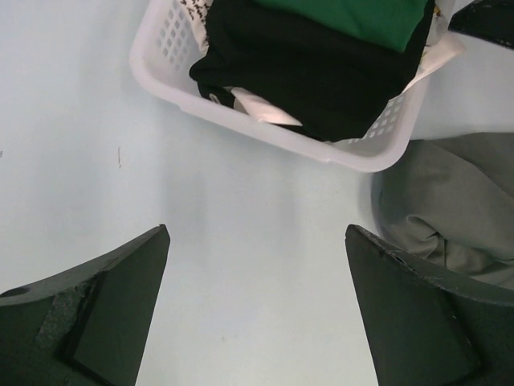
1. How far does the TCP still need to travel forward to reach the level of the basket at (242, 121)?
0.145 metres or so.
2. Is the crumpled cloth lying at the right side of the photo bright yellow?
No, it's grey.
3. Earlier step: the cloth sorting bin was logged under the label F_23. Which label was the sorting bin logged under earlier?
F_23
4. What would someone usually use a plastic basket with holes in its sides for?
It is normally used for holding and carrying things such as laundry or household items.
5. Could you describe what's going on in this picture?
A pale basket holding several pieces of fabric sits on a light, smooth surface. Another crumpled cloth lies outside it on the right. Two dark gripper fingers reach in from the bottom corners of the view.
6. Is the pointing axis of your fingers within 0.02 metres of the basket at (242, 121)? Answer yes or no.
No.
